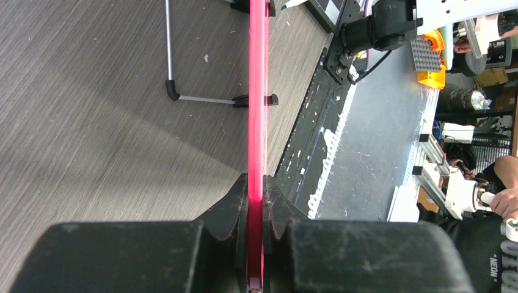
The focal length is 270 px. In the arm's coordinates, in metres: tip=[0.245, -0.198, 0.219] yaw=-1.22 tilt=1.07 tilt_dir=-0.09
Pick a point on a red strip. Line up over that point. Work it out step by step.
Red strip: at (258, 67)
Spot straight below the gripper: (148, 168)
Error right in the image ≈ -0.028 m, after correcting for the viewing angle (in raw pixels, the point is right of the landing spot)
Error up in the image ≈ 0.048 m
Image right, in the arm's axes = (cos(yaw), sin(yaw)) = (cos(-1.22), sin(-1.22)) = (0.344, -0.939)
Image up, in the arm's axes = (-sin(yaw), cos(yaw)) = (0.939, 0.344)
Move = error right × image right + error up × image up = -0.028 × (0.344, -0.939) + 0.048 × (0.939, 0.344) = (0.035, 0.043) m
Goal = tip + move = (0.245, -0.198) + (0.035, 0.043) = (0.280, -0.155) m
Distance to move = √(0.035² + 0.043²) = 0.055 m
Lined up already (within 0.02 m)? 0.055 ≥ 0.02, so no
